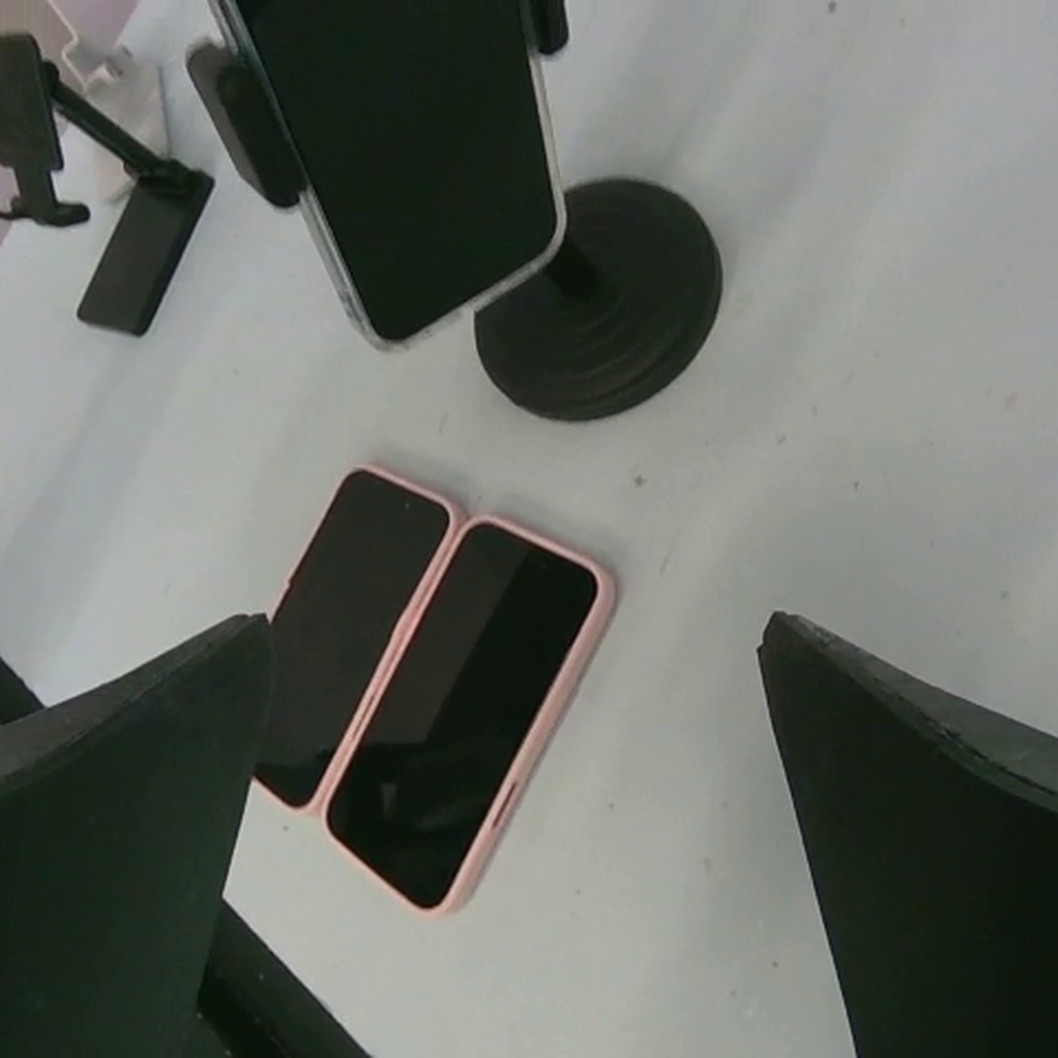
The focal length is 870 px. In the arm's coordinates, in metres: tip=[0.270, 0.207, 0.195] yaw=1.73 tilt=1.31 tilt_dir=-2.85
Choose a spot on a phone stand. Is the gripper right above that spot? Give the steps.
Phone stand: at (607, 325)
Where the gripper would land: (762, 755)
Offset right in the image: about -0.039 m
Offset up in the image: about 0.174 m
Image right, in the arm's axes = (cos(yaw), sin(yaw)) = (cos(1.73), sin(1.73)) = (-0.159, 0.987)
Image up, in the arm's axes = (-sin(yaw), cos(yaw)) = (-0.987, -0.159)
Move = offset right * image right + offset up * image up = -0.039 * (-0.159, 0.987) + 0.174 * (-0.987, -0.159) = (-0.166, -0.066) m
New position = tip + move = (0.270, 0.207) + (-0.166, -0.066) = (0.104, 0.141) m
Distance to move = sqrt((-0.166)^2 + (-0.066)^2) = 0.179 m
Lined up (within 0.02 m)? 0.179 >= 0.02, so no
